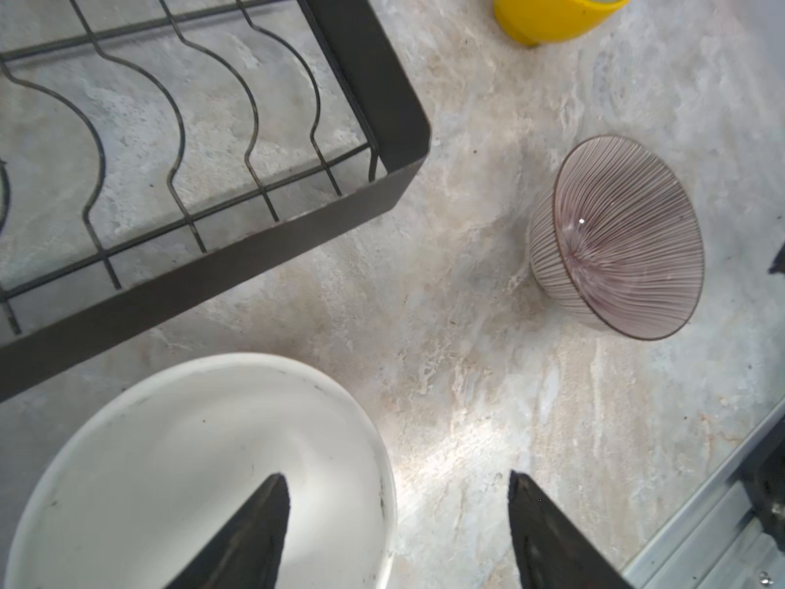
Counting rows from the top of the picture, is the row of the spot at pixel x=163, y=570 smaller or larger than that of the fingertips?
Larger.
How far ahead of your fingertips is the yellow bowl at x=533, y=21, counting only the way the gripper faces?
21.7 centimeters.
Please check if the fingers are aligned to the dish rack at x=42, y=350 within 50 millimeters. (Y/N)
N.
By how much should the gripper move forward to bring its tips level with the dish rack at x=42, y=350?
2.6 centimeters.
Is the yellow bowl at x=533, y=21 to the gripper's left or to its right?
Right.
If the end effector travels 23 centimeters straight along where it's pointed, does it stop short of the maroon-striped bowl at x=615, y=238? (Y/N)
N.
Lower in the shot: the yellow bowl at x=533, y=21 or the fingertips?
The fingertips.
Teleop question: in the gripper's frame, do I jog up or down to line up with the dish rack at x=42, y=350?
Up.
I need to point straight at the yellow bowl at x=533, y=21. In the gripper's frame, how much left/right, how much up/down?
9.0 centimeters right, then 14.5 centimeters up.
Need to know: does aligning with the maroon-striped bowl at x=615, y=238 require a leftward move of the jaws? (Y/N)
N.
